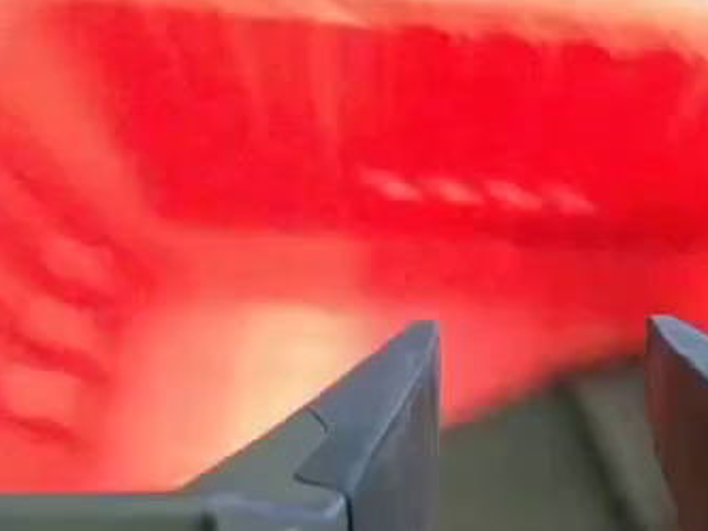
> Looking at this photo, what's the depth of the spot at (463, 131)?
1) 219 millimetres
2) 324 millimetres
2
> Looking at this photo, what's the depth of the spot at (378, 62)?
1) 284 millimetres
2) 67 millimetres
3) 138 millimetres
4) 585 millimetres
1
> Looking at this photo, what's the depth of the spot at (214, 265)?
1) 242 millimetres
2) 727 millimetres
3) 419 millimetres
3
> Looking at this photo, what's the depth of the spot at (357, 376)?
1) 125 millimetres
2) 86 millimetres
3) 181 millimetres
2
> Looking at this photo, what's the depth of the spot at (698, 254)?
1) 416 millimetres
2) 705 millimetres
1
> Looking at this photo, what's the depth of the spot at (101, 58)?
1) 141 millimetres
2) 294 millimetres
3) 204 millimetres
2
